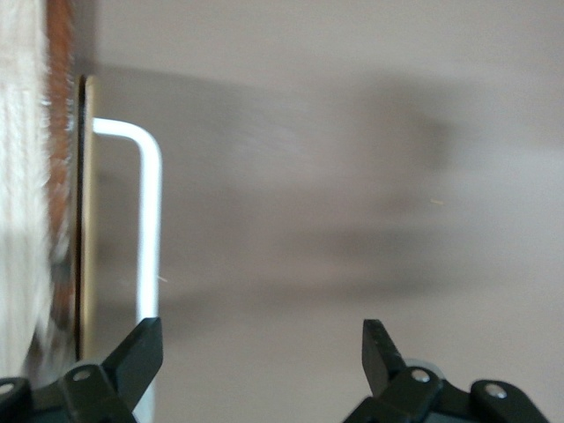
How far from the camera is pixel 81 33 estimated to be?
11.35 inches

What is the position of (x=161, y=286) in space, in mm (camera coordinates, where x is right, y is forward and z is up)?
(-116, 320, -67)

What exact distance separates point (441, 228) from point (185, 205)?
0.302 meters

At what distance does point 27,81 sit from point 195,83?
143 millimetres

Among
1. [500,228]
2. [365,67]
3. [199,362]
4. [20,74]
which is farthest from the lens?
[500,228]

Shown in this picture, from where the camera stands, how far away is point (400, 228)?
399 mm

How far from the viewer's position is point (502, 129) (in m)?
0.439

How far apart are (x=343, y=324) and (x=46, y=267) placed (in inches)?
11.37

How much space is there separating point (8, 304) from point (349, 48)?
1.214 feet

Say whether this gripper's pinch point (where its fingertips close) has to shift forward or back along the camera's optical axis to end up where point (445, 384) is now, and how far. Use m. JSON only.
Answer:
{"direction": "back", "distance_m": 0.054}

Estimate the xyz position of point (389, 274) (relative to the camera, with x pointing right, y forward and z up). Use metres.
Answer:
(0.122, 0.397, -0.069)

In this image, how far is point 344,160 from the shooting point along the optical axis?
1.218 ft

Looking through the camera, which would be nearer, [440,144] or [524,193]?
[440,144]

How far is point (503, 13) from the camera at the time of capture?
16.85 inches

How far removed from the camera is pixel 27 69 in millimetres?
202

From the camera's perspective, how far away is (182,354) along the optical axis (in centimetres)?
33.0

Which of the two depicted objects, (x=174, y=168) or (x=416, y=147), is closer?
(x=174, y=168)

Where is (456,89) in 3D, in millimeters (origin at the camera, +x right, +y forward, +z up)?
(208, 412, 153)

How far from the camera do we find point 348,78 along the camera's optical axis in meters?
0.368

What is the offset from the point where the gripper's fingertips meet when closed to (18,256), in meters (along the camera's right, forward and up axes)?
(-0.153, 0.043, 0.037)

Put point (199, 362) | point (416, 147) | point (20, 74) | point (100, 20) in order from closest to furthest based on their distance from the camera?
point (20, 74)
point (100, 20)
point (199, 362)
point (416, 147)

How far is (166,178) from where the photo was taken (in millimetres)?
316

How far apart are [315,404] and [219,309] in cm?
15.7

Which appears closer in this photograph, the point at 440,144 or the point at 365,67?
the point at 365,67

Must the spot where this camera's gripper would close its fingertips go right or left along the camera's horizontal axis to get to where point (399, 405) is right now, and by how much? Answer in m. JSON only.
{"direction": "right", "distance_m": 0.042}

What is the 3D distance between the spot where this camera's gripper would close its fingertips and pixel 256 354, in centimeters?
20.7

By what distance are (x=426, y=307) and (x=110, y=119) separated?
1.312ft
